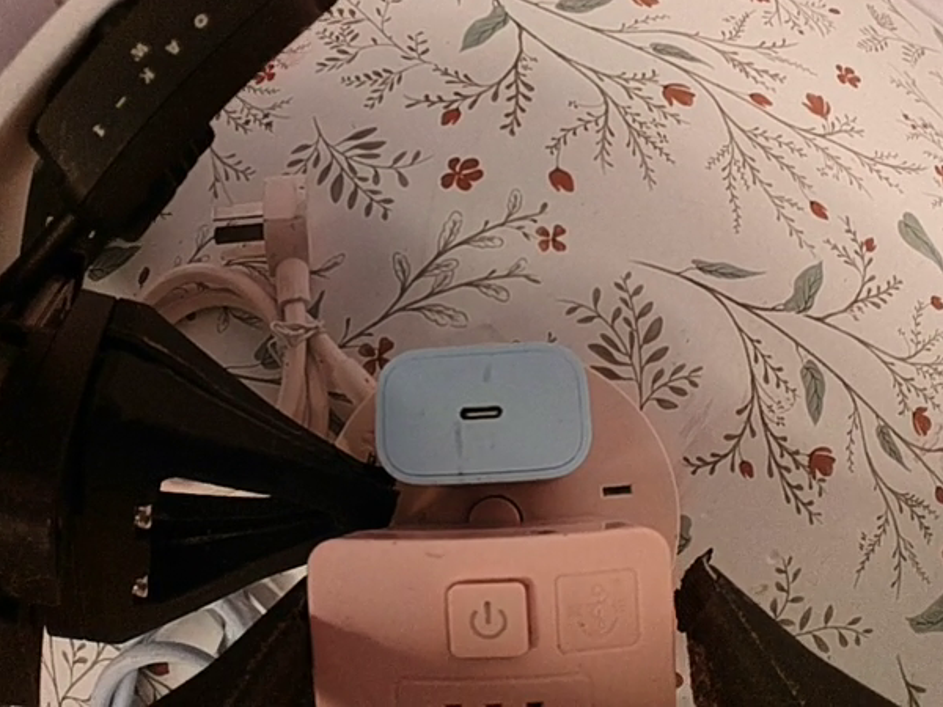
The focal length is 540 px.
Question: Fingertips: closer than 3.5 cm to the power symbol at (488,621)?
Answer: Yes.

